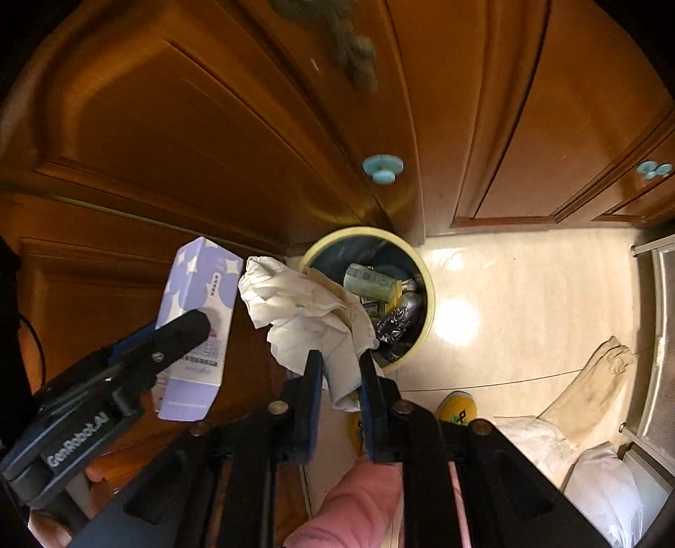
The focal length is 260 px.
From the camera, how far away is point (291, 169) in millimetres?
230

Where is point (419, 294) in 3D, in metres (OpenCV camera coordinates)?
(0.172, 0.010, 0.531)

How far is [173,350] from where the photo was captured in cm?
10.6

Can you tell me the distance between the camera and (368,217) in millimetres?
380

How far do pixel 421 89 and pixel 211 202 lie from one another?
27.2 centimetres

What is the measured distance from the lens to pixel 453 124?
0.537 feet

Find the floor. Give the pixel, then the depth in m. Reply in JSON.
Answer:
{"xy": [527, 304], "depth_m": 0.507}

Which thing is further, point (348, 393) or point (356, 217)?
point (356, 217)

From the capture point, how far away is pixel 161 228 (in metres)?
0.324

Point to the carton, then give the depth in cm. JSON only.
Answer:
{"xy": [202, 281], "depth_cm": 14.3}

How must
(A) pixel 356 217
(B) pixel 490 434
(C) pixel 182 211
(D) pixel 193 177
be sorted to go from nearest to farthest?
1. (B) pixel 490 434
2. (D) pixel 193 177
3. (C) pixel 182 211
4. (A) pixel 356 217

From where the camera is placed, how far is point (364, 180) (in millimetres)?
250

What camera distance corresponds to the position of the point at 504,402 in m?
0.512

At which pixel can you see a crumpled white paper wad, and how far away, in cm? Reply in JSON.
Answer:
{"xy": [304, 312], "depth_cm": 11.9}

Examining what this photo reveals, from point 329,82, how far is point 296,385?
0.158m

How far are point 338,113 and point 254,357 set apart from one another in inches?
19.78

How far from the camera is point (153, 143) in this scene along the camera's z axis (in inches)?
5.70

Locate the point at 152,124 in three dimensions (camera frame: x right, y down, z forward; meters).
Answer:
(-0.136, -0.120, 0.122)

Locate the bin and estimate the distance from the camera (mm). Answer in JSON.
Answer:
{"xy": [426, 287], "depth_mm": 376}

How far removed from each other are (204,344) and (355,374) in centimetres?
9.2

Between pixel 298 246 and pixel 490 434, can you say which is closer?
pixel 490 434
